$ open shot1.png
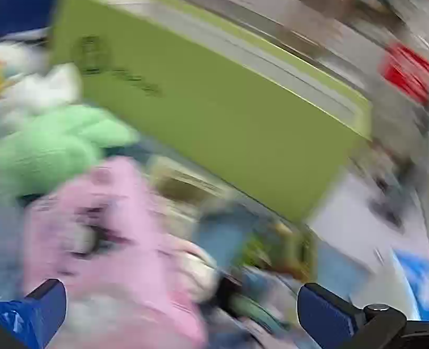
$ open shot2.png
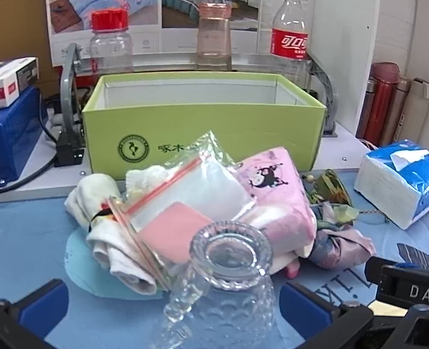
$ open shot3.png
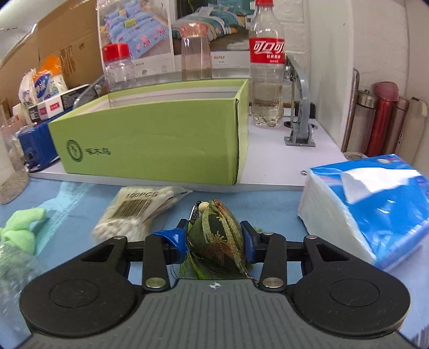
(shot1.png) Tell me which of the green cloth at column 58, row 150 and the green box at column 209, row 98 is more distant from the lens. The green box.
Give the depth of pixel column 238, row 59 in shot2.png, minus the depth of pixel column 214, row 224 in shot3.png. 450 millimeters.
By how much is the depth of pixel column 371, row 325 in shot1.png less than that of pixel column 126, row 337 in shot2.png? 137 millimeters.
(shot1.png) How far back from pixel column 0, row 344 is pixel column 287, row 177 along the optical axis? 221 millimeters.
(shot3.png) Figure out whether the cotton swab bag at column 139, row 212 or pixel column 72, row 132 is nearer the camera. The cotton swab bag at column 139, row 212.
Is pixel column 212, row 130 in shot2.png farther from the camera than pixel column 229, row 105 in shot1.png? Yes.
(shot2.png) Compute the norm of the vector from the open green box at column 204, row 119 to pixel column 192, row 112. 15 millimeters.
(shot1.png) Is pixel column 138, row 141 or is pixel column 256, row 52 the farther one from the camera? Pixel column 256, row 52.
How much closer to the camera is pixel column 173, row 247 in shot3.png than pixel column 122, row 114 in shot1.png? 235 millimeters.
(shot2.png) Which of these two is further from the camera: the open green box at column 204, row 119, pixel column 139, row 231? The open green box at column 204, row 119.
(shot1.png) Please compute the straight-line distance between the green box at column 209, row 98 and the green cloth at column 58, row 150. 121 millimeters.
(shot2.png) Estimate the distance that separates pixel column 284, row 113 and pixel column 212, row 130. 84 millimeters.
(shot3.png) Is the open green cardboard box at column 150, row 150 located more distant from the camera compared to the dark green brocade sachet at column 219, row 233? Yes.
